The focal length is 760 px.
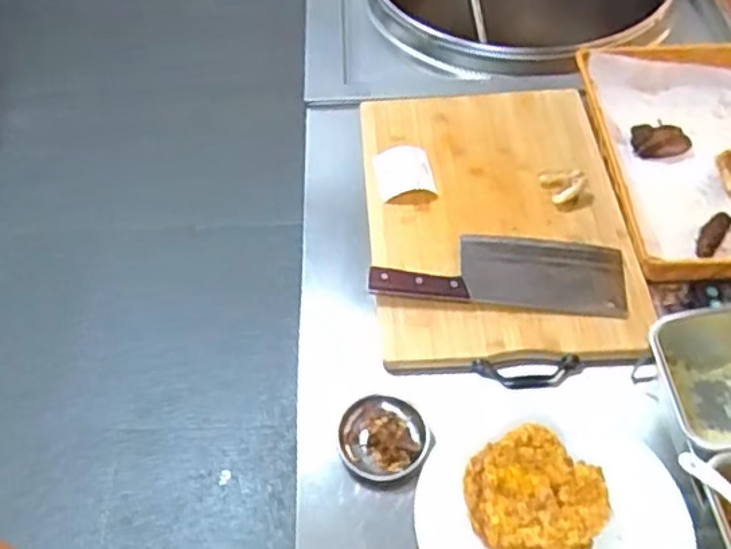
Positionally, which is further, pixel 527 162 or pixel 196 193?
pixel 196 193

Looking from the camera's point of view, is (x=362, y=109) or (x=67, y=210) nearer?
(x=362, y=109)

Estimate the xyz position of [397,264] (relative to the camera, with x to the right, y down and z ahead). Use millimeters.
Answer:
(36, -12, 891)

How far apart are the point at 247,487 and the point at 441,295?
939 millimetres

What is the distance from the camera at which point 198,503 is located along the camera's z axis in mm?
1612

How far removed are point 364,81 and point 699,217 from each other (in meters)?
0.488

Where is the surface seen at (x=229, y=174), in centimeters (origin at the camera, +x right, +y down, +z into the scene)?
(-38.6, -28.3, 213.1)

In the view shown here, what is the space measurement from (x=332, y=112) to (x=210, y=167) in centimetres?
114.7

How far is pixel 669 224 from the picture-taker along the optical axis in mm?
904

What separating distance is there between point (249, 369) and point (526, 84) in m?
1.012

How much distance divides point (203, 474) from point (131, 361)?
1.128ft

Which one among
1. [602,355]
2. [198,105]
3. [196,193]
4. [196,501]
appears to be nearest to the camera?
[602,355]

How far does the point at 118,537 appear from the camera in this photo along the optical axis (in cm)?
157.2

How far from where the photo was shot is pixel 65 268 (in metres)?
1.976

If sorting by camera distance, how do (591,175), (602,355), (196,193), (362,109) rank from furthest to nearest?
(196,193) → (362,109) → (591,175) → (602,355)

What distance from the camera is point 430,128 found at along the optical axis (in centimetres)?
101.8

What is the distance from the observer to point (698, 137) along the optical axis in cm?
96.9

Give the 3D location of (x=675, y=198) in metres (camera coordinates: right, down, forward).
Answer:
(0.368, -0.090, 0.928)

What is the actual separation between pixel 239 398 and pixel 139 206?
671mm

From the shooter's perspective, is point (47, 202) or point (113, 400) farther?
point (47, 202)

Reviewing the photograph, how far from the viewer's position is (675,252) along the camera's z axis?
881 millimetres

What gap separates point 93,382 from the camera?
1.762 m

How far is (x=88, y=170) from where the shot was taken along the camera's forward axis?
2153mm
